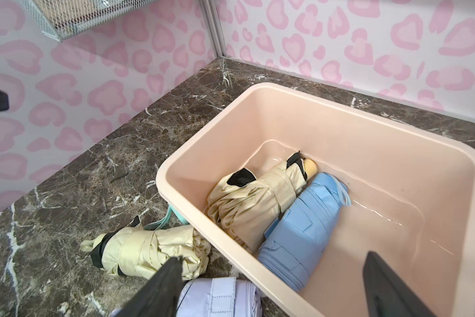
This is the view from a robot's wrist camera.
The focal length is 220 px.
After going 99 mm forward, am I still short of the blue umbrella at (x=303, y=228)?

yes

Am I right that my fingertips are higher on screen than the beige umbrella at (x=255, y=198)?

no

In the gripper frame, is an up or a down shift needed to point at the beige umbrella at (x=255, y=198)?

down

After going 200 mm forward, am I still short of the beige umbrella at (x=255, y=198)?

no

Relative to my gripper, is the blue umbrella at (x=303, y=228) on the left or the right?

right

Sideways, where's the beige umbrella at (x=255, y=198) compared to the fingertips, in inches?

0.5 in left

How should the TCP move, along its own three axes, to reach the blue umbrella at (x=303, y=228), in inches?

1.9 in right; 5.2 in down; 5.9 in forward

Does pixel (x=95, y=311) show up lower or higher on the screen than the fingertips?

lower

